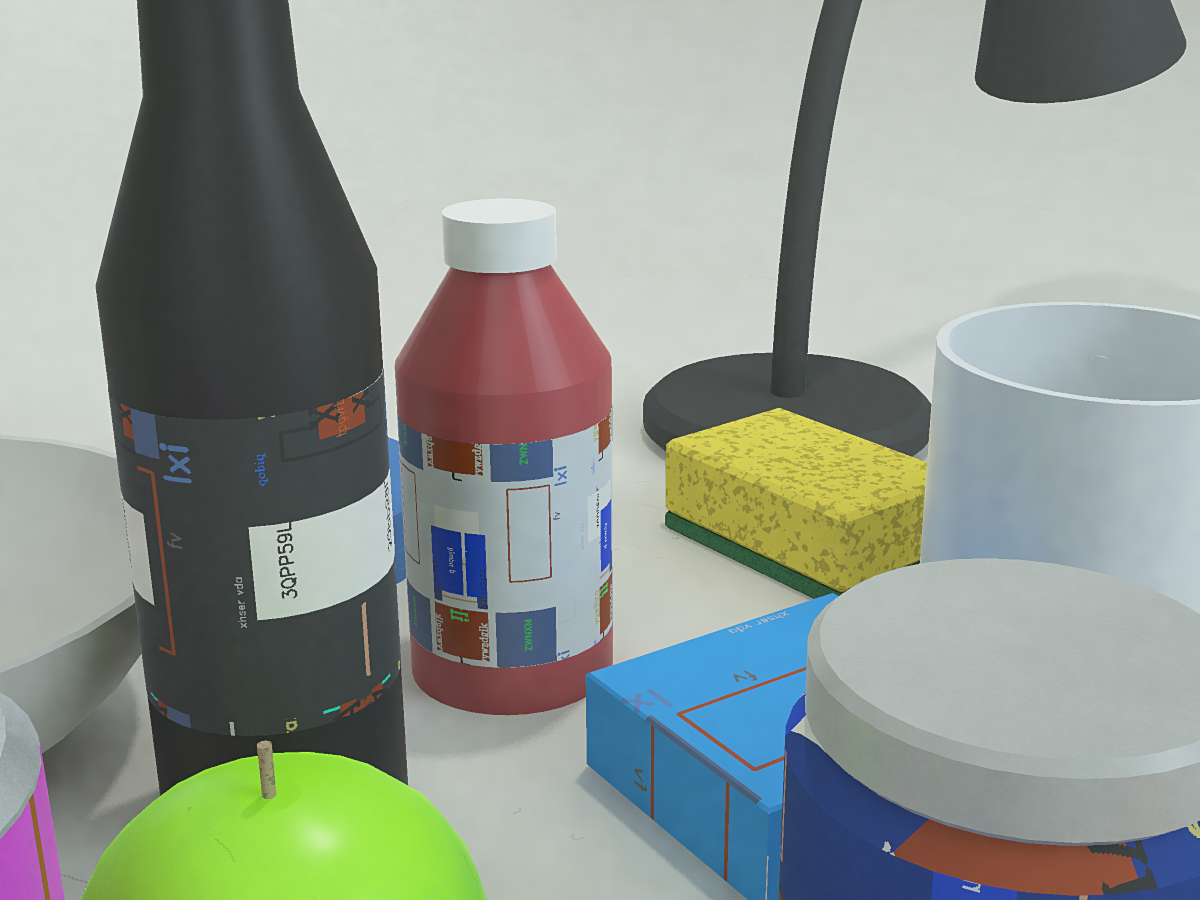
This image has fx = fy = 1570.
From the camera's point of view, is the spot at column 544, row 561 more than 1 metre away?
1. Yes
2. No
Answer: 2. No
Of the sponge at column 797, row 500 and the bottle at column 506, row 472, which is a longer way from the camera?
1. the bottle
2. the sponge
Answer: 2. the sponge
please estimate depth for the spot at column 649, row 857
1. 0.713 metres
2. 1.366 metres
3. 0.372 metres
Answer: 3. 0.372 metres
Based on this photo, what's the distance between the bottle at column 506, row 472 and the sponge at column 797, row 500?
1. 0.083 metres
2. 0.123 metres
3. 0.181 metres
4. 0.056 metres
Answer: 2. 0.123 metres
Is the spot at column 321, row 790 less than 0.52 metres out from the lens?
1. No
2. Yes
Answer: 2. Yes
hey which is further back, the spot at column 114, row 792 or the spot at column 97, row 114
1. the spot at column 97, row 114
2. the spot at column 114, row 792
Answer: 1. the spot at column 97, row 114
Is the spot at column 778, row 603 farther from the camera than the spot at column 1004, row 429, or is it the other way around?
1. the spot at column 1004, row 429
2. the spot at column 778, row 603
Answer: 2. the spot at column 778, row 603
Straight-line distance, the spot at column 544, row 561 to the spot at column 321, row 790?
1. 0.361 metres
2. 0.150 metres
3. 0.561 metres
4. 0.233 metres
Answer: 2. 0.150 metres
